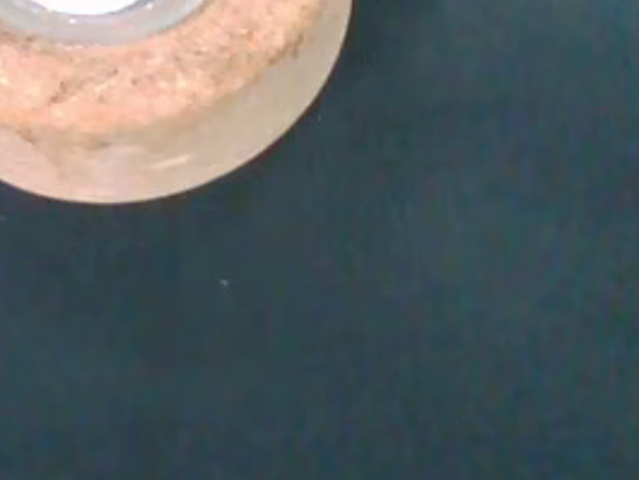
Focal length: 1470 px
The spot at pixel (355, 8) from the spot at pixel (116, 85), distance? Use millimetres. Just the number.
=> 53
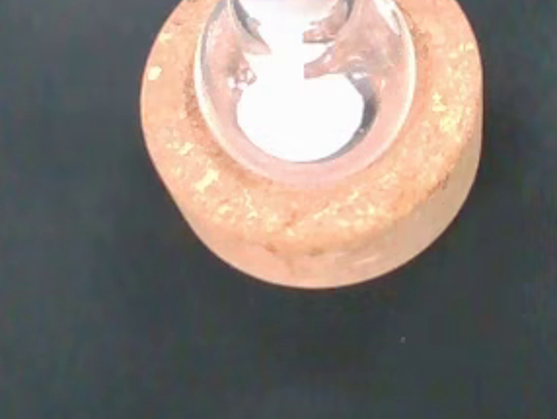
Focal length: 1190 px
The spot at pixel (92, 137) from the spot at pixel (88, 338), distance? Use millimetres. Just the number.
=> 55
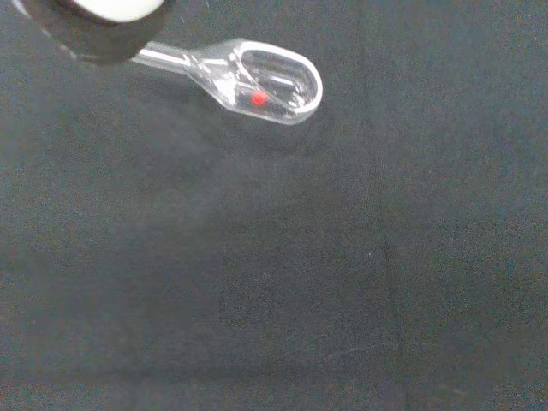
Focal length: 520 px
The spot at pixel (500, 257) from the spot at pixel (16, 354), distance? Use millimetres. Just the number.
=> 236
